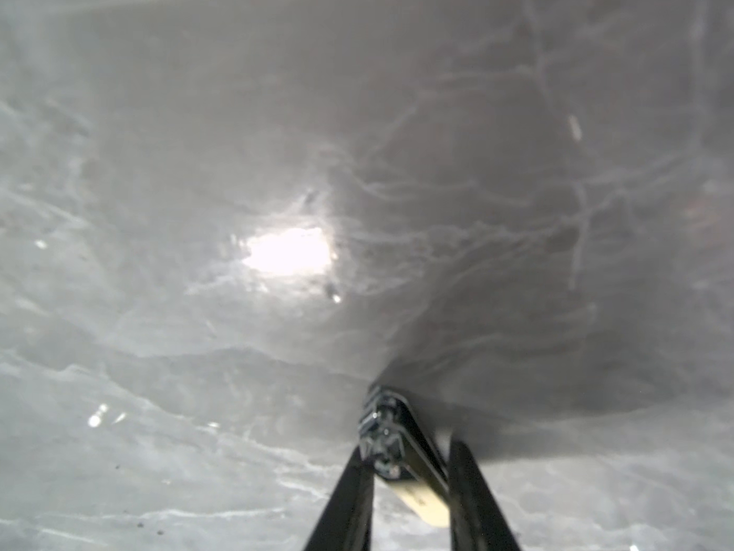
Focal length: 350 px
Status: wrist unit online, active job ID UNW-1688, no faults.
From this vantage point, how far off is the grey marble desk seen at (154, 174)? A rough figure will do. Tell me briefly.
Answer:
About 0.07 m from the camera.
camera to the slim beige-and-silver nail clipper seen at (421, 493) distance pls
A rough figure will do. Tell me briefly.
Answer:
About 0.10 m.
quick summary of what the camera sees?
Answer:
A gripper's dark fingers are around a small shiny metallic and beige object over a grey surface with pale veins and a bright light reflection.
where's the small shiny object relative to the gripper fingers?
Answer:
It is between the two gripper fingers.
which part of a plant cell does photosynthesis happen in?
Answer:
The chloroplast
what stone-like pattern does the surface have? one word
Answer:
Marble
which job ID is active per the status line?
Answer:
The active job ID is UNW-1688.
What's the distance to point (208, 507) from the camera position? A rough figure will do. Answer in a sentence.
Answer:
That's 0.13 m.
